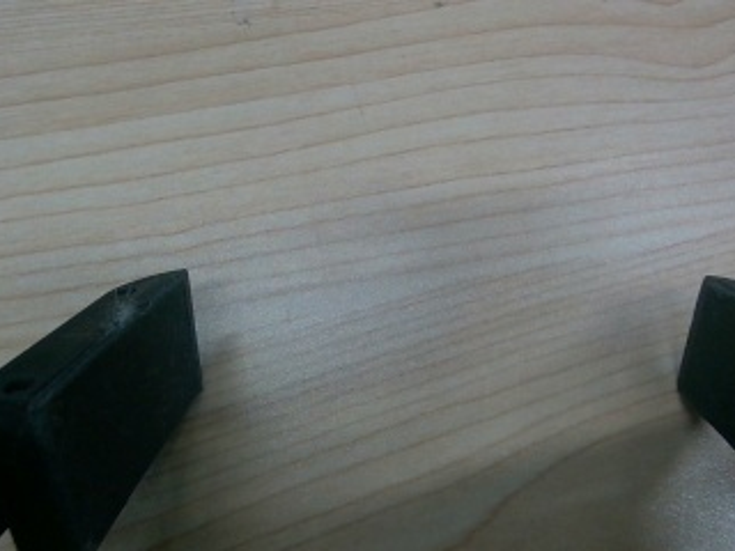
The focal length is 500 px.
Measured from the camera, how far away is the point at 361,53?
0.462 feet

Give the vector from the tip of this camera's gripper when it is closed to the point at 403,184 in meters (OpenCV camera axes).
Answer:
(-0.007, -0.030, 0.009)

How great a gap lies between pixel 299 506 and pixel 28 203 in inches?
3.84

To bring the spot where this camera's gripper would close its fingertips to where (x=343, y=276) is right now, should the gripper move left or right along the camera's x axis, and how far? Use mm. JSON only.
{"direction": "left", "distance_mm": 21}

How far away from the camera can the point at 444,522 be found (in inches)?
3.59

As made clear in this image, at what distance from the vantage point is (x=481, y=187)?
0.396ft

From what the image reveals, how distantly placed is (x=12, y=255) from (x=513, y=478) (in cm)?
12.1

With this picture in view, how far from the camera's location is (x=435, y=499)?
0.305 feet

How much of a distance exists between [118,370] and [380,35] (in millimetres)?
118

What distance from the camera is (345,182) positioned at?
0.123 meters

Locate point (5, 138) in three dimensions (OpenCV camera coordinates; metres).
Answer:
(-0.094, -0.035, 0.133)

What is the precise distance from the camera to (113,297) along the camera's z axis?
7.8cm

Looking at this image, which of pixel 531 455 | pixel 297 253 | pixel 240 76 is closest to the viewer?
pixel 531 455

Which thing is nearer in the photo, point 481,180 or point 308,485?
point 308,485

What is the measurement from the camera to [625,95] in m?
0.131

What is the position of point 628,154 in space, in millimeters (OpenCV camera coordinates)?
(66, -31, 123)

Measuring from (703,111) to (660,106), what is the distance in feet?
0.038

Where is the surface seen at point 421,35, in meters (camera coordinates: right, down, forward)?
(0.016, -0.069, 0.143)

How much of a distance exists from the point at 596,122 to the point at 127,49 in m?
0.132

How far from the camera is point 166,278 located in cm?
8.3

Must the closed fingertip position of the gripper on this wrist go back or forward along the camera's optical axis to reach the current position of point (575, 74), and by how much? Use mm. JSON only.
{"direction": "forward", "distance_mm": 21}

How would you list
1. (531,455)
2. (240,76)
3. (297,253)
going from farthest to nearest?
(240,76)
(297,253)
(531,455)

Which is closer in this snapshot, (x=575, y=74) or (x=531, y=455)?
(x=531, y=455)

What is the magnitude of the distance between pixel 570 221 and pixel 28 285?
125mm

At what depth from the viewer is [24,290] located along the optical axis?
4.52 inches

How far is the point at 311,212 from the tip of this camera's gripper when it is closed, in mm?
37

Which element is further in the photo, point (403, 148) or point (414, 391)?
point (403, 148)
